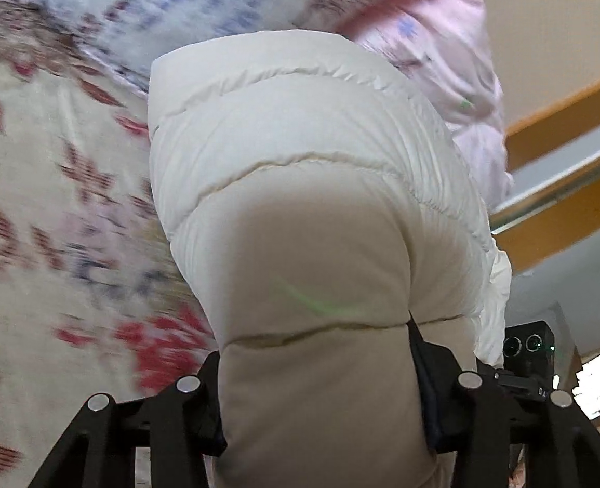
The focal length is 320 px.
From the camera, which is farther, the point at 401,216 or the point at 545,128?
the point at 545,128

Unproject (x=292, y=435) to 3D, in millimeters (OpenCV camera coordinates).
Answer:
(-3, 51, 74)

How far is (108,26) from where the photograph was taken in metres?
0.162

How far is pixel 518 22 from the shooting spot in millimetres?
320

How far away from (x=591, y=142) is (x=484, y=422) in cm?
97.3

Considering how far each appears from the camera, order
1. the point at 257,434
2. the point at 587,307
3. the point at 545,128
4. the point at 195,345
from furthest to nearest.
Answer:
the point at 587,307
the point at 545,128
the point at 195,345
the point at 257,434

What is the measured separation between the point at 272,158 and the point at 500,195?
58.8 centimetres

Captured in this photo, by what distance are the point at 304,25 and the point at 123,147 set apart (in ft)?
0.587

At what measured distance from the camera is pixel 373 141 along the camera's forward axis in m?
0.100

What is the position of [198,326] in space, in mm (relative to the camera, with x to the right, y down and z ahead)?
(-59, 47, 175)

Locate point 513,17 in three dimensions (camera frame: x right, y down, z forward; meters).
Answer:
(0.314, -0.348, 0.313)

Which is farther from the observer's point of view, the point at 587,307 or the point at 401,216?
the point at 587,307

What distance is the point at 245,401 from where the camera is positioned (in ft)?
0.258

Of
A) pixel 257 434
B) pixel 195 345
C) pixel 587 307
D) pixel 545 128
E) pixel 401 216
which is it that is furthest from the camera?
pixel 587 307

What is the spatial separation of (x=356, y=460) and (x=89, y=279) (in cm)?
13.5

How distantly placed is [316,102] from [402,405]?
0.328ft

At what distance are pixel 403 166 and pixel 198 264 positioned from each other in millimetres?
76

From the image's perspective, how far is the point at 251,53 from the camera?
0.118m

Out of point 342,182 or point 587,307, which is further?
point 587,307

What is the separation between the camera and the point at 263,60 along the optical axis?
0.115 m

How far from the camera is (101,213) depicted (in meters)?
0.143

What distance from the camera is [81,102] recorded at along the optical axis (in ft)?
0.489

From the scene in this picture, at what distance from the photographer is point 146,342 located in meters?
0.143
